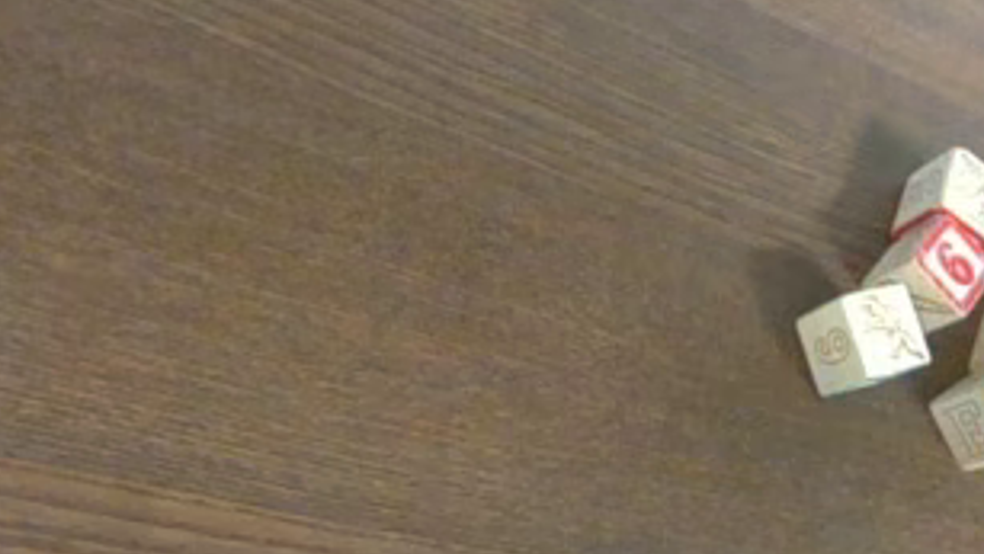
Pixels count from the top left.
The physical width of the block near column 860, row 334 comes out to 3.9 centimeters.
